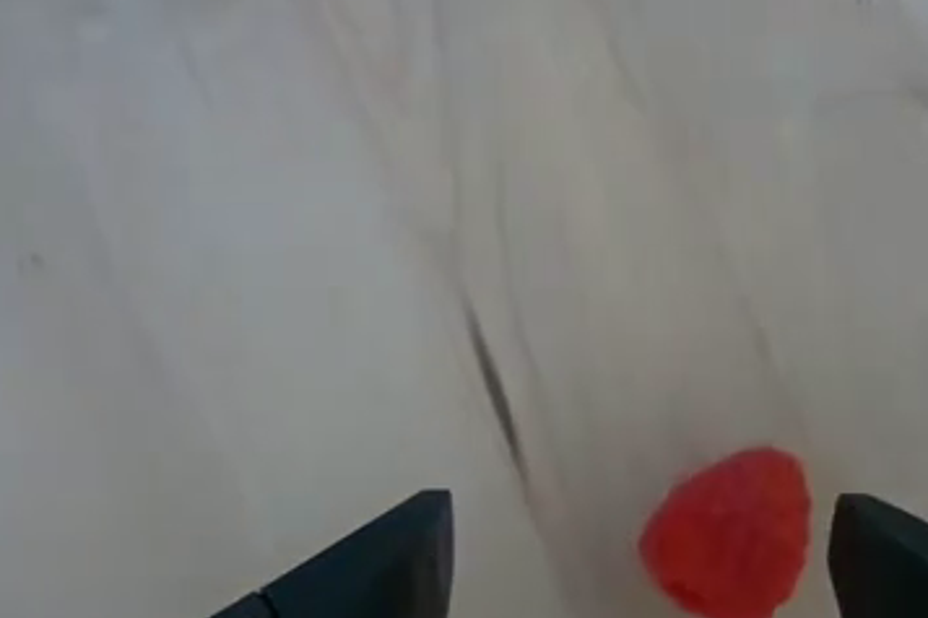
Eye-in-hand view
The span of the red berry at (726, 536) from edge to edge is 3.0 centimeters.
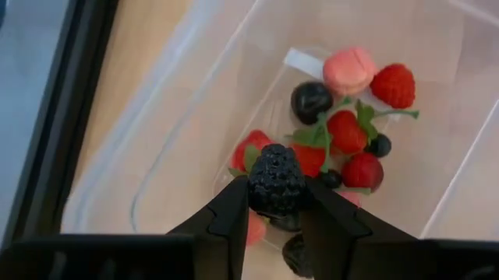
The span of the berry at (348, 133) from edge to edge is 1.8 centimeters.
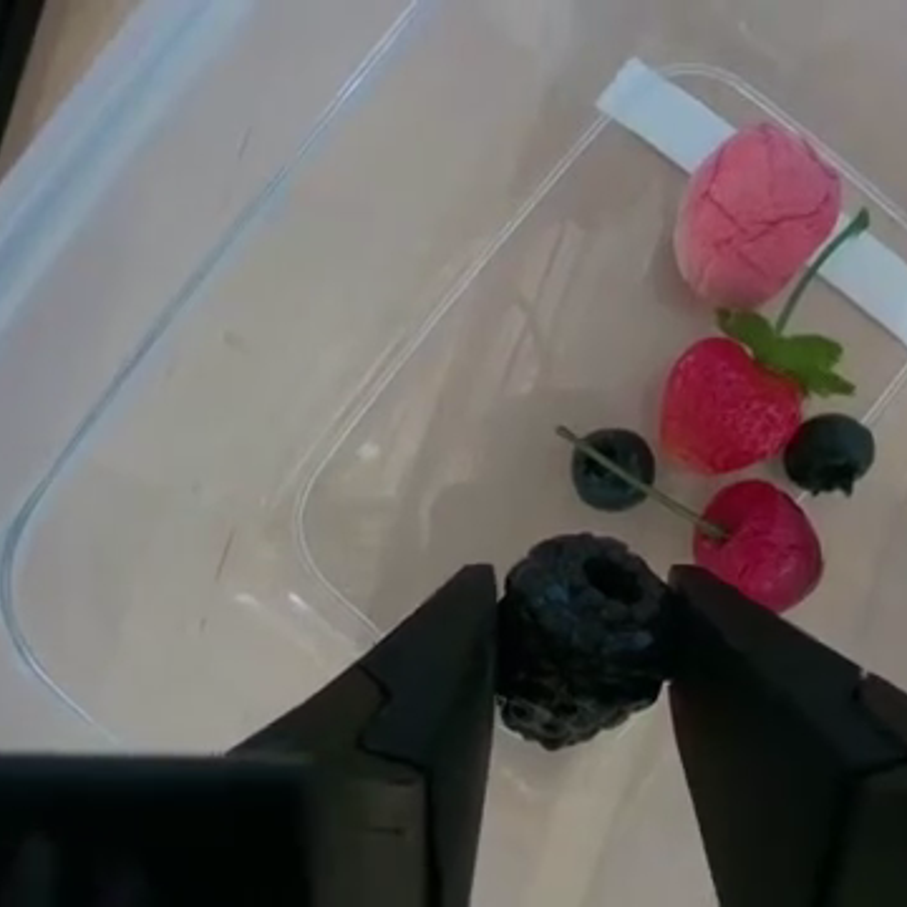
The span of the pale pink berry at (762, 212) from edge to edge is 2.8 centimeters.
